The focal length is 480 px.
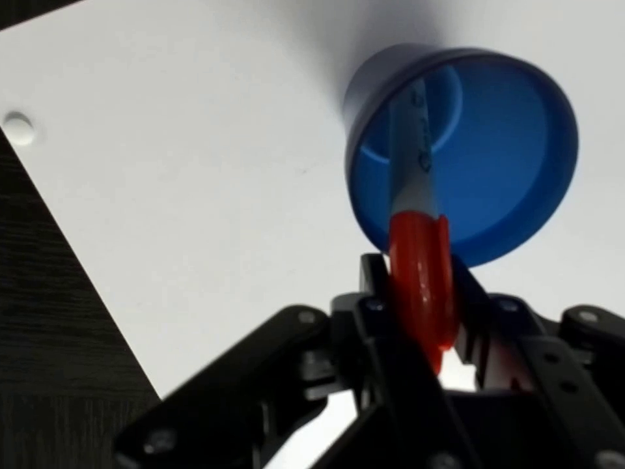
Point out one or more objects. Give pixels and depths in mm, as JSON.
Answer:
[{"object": "pen", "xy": [416, 241], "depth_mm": 148}]

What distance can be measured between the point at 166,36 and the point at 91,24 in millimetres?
32

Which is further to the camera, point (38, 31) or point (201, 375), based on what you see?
point (38, 31)

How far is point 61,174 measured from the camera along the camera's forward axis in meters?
0.231

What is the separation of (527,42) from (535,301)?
141 millimetres

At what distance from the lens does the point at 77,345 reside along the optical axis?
952mm

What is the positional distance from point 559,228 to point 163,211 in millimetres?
210

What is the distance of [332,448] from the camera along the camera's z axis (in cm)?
8.3

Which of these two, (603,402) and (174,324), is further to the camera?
(174,324)

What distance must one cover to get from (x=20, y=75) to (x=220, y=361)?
18.5cm

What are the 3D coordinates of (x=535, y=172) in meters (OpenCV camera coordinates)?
(0.083, -0.023, 0.175)

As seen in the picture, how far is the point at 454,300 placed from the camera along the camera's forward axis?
142mm

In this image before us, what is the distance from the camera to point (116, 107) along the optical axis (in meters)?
0.223

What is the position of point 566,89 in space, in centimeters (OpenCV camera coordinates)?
(12.4, -7.1, 23.1)

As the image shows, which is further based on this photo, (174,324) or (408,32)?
(174,324)

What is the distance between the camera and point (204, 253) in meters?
0.250

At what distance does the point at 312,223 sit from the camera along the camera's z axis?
9.76 inches

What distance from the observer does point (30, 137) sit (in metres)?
0.225
